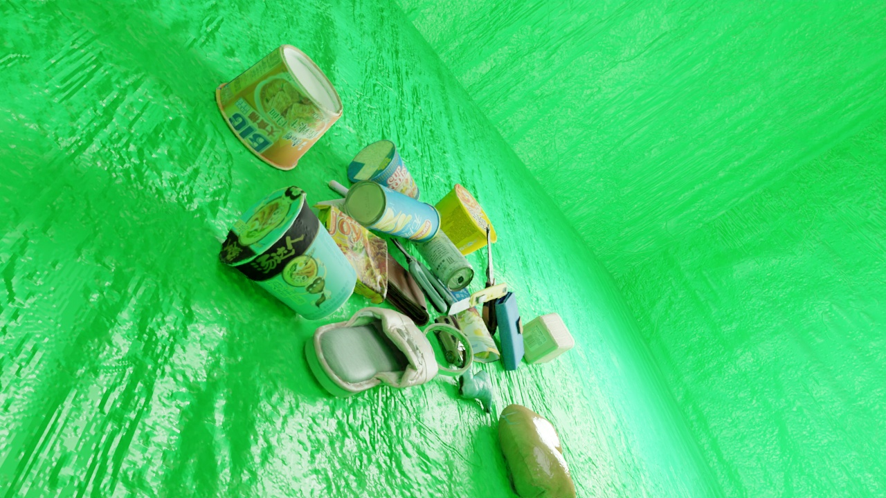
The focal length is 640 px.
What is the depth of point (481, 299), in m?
1.111
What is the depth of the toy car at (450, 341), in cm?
100.6
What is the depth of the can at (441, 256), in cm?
111.1
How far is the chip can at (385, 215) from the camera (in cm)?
100.5
